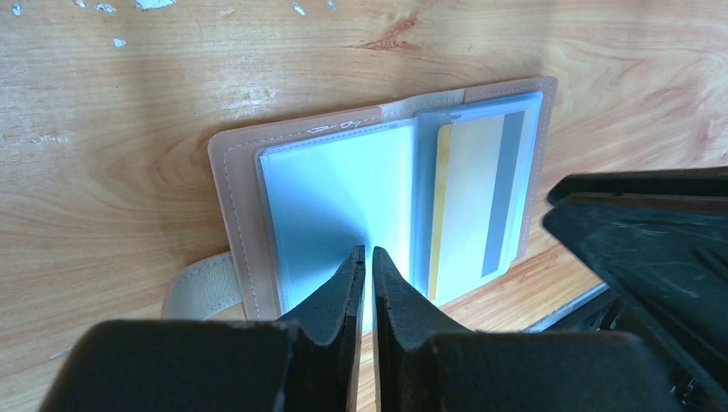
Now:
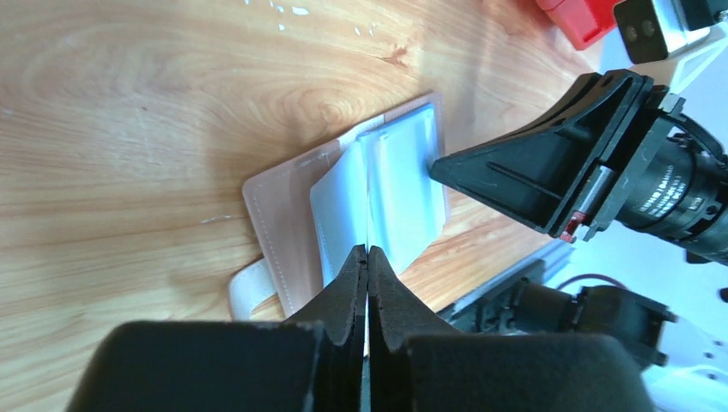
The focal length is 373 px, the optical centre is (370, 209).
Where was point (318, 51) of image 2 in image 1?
[216, 67]
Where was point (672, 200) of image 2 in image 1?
out of view
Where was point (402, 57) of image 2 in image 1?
[407, 34]
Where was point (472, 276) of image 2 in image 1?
[545, 302]
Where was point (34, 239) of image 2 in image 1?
out of view
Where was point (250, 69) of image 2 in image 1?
[66, 134]
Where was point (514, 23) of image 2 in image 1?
out of view
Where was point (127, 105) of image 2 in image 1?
out of view
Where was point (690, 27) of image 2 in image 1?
out of view
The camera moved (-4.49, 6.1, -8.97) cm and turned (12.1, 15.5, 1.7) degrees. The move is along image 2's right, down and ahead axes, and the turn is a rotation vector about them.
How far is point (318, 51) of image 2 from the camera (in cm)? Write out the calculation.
Same point in image 1: (216, 67)
Lens distortion: small
Without the rotation = (216, 67) rotated by (-12.1, -15.5, -1.7) degrees = (90, 143)
Disparity in x = 90 − 318 = -228 px
Pixels from centre = 90 − 370 = -280 px
Depth = (focal length × move right − pixels from centre × move ahead) / disparity = (373 × (-4.49) − (-280) × (-8.97)) / (-228) = (-1674.77 − 2511.6) / (-228) = -4186.37 / (-228) = 18.4 cm
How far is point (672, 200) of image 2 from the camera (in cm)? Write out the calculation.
Same point in image 1: out of view, so can't triangulate
Depth ≈ 21.1 cm
